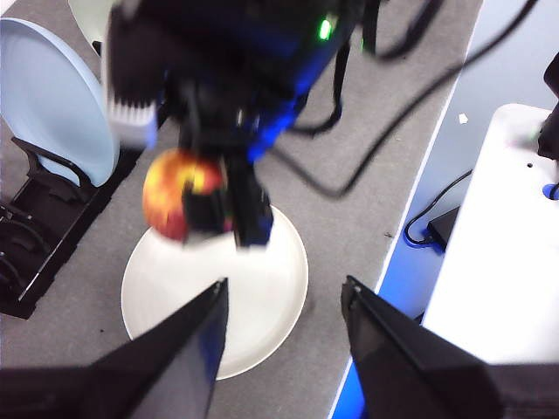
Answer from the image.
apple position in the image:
<175, 193>
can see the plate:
Yes.
